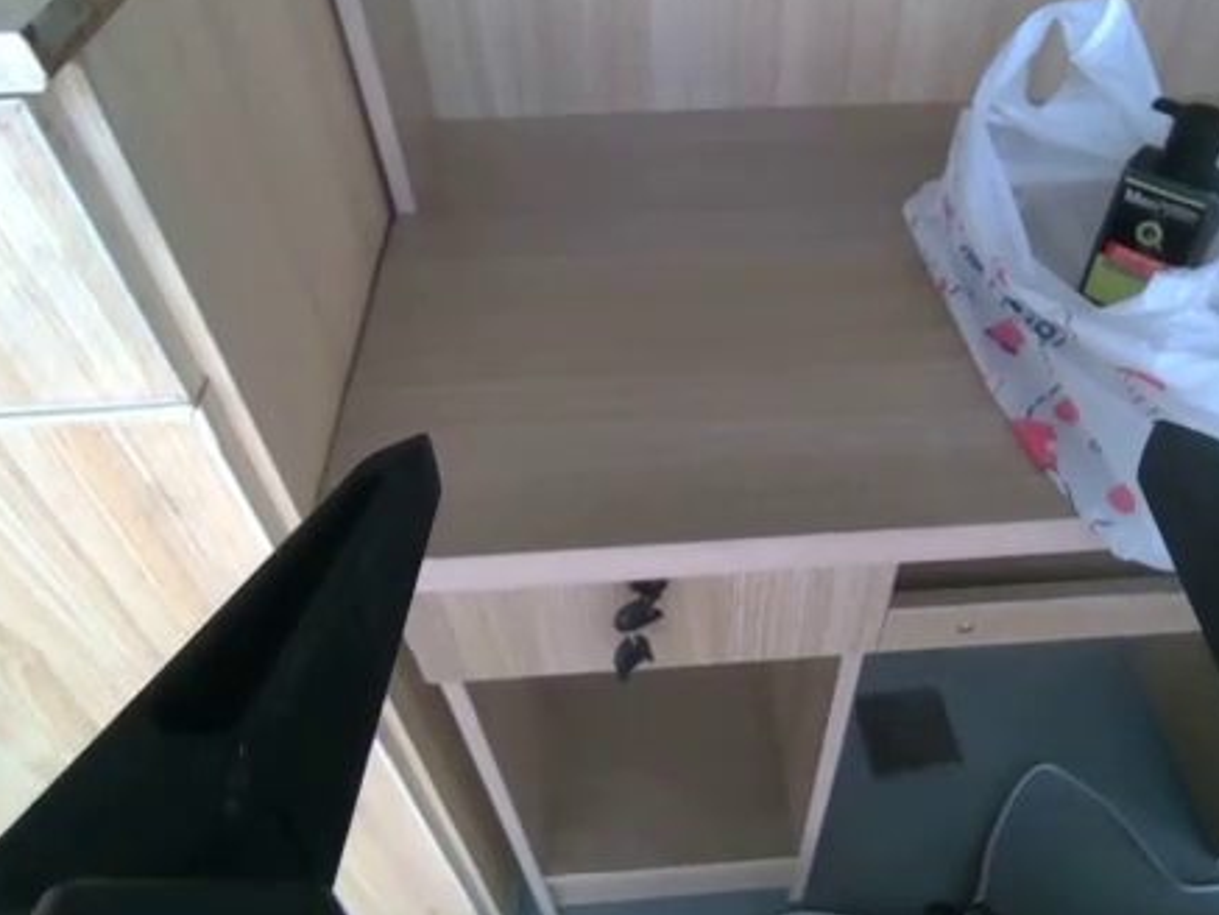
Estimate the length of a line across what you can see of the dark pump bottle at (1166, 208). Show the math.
Real size ≈ 6.2 cm
Edges: (1119, 187), (1215, 231)
Size in pixels = sqrt((1215 - 1119)^2 + (231 - 187)^2) = 106 px
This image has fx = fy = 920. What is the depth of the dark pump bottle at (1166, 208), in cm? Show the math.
Depth = focal length * real size / size in pixels = 920 * 6.2 / 106 = 53.8 cm
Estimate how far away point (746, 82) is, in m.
0.75
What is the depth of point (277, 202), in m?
0.46
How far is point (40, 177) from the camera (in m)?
0.31
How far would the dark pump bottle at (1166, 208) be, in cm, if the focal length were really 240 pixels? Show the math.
Depth = focal length * real size / size in pixels = 240 * 6.2 / 106 = 14.0 cm
